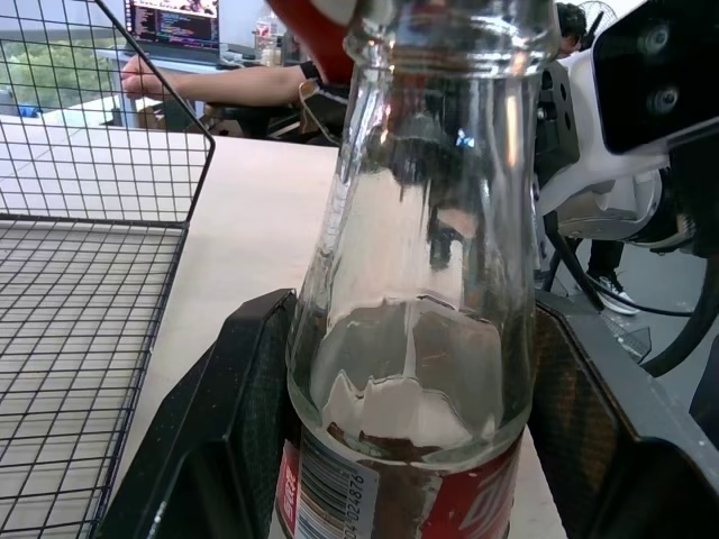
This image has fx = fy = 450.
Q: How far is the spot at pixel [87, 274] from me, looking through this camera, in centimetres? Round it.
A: Approximately 28 cm.
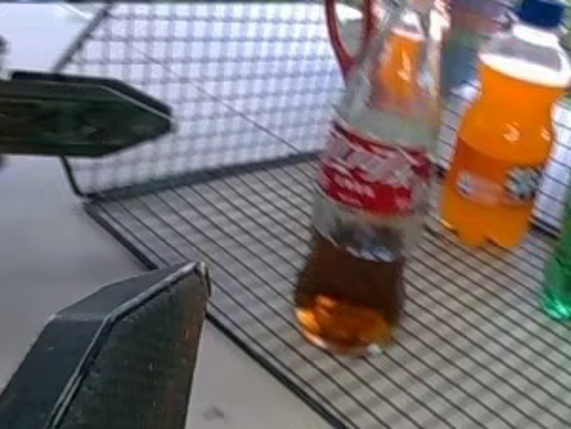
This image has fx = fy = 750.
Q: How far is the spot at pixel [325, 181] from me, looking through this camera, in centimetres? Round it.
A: Approximately 33 cm.
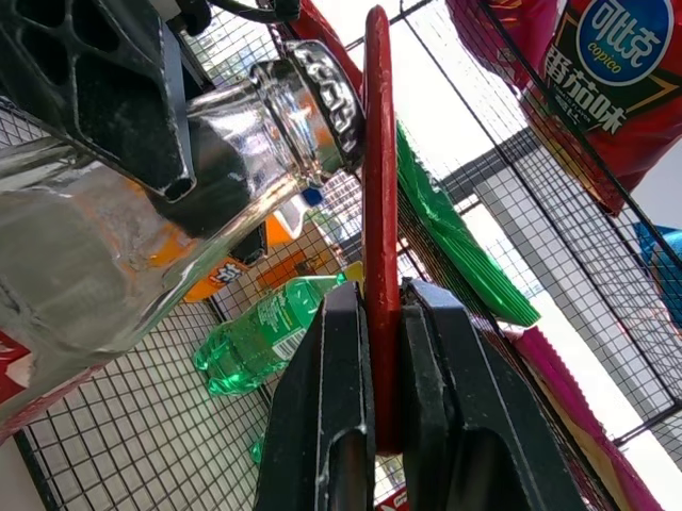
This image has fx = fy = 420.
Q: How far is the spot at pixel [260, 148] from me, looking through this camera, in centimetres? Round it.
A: Approximately 9 cm.
